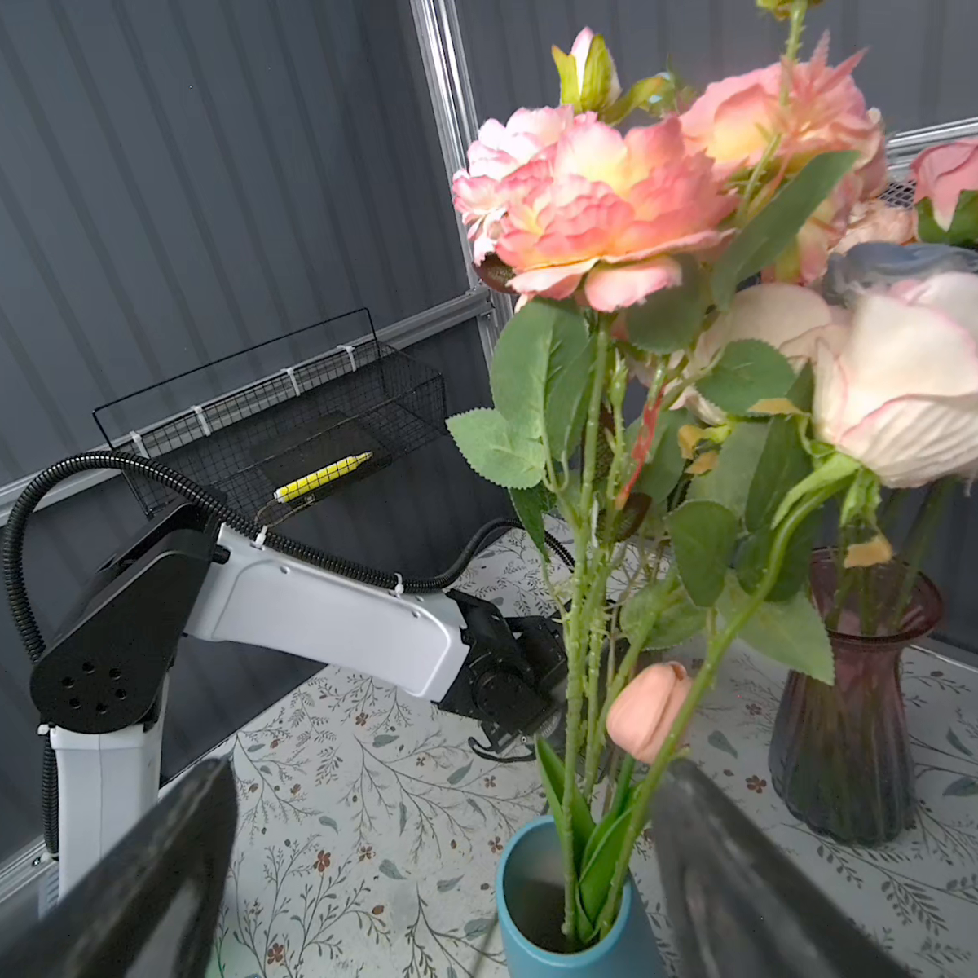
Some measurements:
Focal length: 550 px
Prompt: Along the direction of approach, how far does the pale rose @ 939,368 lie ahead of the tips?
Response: about 9.2cm

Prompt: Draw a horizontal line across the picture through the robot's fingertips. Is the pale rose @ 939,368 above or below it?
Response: above

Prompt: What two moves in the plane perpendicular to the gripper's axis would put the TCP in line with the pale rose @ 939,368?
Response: 13.9cm to the right, then 4.4cm up

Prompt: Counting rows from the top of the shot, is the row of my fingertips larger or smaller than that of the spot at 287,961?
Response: smaller

